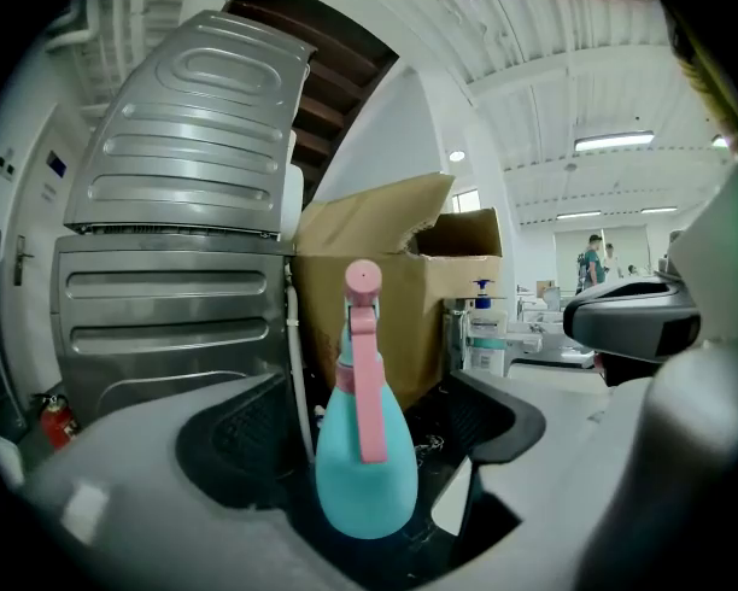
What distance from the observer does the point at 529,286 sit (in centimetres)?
456.4

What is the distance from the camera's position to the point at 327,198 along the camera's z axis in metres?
1.620

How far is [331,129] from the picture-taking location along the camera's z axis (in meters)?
1.161

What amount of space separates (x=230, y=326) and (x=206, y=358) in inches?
3.08

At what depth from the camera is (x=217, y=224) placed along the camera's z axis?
26.8 cm

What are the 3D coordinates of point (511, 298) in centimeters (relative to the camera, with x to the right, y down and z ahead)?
(118.2, 3.4, 128.8)

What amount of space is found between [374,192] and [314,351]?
475 mm

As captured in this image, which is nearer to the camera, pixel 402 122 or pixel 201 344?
pixel 201 344

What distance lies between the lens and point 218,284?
27.9cm

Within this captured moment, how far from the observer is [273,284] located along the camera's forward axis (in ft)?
1.163

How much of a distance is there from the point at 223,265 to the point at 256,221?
11.2cm

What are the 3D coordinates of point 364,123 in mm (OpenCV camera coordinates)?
(-31, -1471, 1194)

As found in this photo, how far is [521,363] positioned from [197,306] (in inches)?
28.37

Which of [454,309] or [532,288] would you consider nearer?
[454,309]

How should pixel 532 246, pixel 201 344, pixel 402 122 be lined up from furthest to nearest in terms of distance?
pixel 532 246
pixel 402 122
pixel 201 344

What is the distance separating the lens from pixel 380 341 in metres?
0.321

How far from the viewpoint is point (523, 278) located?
15.185 feet

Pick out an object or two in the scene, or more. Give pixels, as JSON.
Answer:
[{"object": "ribbed grey metal panel", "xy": [183, 218]}, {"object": "teal spray bottle", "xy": [363, 472]}]
